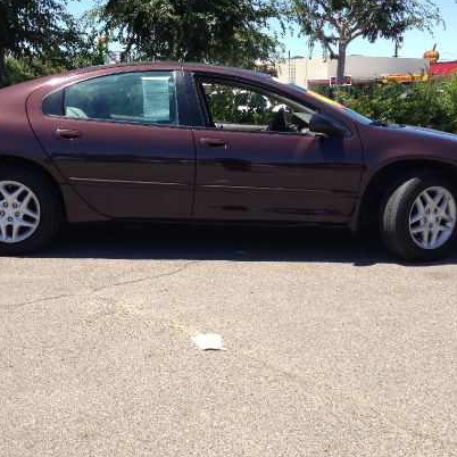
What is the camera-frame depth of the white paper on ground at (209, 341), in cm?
376.6
